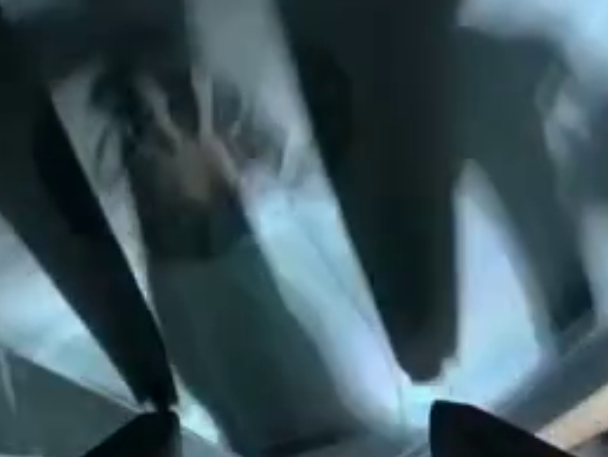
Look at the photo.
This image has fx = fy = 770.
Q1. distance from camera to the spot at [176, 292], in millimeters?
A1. 96 mm or so.

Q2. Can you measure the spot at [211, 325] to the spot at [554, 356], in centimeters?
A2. 6.0 cm or so.

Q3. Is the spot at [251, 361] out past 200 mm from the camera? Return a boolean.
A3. false

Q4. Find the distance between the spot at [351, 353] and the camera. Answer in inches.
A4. I'd say 4.5 in.

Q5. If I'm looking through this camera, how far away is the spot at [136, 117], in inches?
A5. Looks like 3.0 in.

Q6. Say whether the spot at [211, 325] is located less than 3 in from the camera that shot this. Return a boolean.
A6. false

